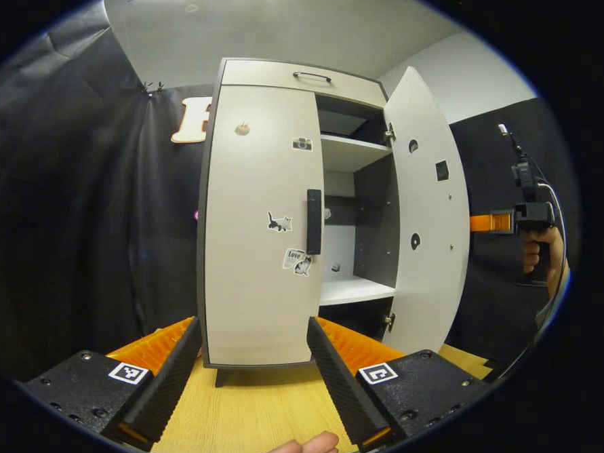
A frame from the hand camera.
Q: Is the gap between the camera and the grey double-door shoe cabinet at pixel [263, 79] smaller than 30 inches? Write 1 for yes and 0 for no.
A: 1
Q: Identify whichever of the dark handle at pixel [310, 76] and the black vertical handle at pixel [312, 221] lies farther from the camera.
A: The dark handle.
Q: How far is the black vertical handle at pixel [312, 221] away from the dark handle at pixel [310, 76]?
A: 18.9 inches.
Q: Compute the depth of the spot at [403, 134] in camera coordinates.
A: 18.9 inches.
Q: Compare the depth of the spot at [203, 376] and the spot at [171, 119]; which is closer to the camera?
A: The spot at [203, 376].
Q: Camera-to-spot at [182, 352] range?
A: 3.5 inches.
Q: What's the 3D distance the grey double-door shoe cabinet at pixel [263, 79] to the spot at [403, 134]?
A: 15.7 inches.
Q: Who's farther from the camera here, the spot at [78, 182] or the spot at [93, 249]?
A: The spot at [93, 249].
